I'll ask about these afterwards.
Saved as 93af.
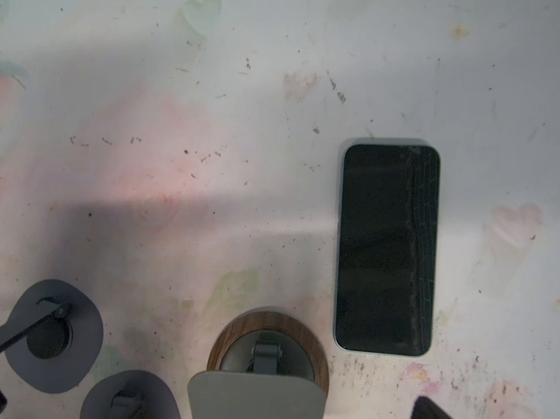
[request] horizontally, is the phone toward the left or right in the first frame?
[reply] right
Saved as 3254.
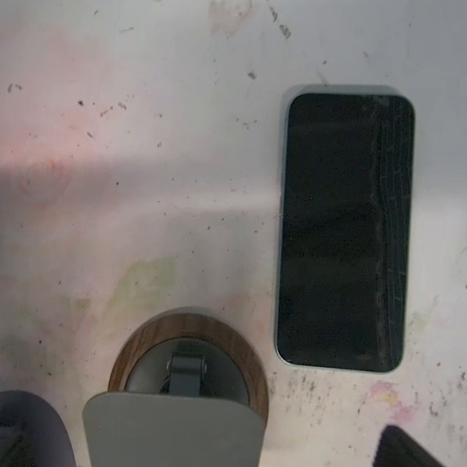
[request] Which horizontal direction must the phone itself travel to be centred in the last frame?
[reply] left
